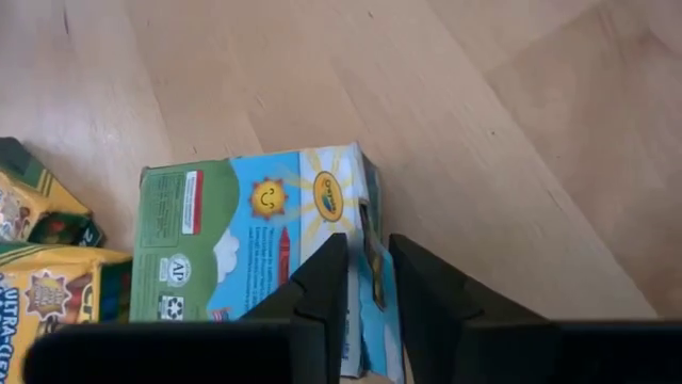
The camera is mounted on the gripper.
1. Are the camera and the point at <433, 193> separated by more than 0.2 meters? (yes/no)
no
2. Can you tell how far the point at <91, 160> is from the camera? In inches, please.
8
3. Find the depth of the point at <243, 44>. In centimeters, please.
17
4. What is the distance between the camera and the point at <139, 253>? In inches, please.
5
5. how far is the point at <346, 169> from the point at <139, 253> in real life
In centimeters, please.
9
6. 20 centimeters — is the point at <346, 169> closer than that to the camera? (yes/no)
yes
